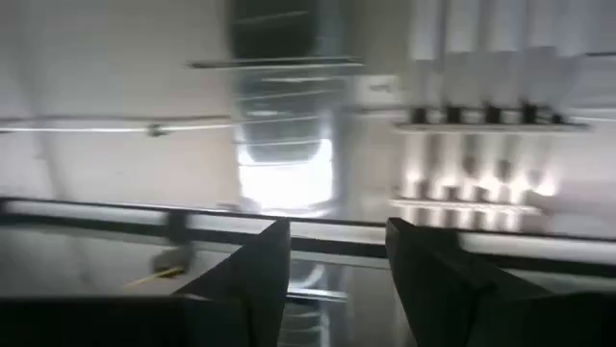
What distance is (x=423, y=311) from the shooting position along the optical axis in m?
0.080

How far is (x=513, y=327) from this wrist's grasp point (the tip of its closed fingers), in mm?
64

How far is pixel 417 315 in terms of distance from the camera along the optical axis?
8.2cm

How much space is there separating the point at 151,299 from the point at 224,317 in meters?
0.015

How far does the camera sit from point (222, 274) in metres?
0.066

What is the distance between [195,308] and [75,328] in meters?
0.013

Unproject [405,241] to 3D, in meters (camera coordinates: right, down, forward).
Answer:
(0.027, 0.019, 0.089)

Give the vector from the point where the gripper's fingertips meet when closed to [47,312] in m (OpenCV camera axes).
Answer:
(-0.040, -0.003, -0.074)

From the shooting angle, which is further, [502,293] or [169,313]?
[502,293]

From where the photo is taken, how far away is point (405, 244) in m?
0.089

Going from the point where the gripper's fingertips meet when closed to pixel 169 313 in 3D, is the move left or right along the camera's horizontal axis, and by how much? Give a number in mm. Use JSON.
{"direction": "left", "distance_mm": 26}

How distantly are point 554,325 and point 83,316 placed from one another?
0.060 m

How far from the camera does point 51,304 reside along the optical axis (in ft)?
0.114

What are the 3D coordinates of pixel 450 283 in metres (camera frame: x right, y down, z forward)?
(0.030, 0.023, 0.067)

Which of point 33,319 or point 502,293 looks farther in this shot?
point 502,293

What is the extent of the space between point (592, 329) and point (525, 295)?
18 mm

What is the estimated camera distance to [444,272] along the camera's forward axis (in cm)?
7.0

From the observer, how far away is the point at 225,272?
67 millimetres

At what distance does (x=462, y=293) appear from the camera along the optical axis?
63 millimetres

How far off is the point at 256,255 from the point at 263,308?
0.039 feet

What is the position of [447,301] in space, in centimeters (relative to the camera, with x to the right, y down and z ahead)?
(3.0, 2.8, 6.9)

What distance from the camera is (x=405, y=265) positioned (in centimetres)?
8.9
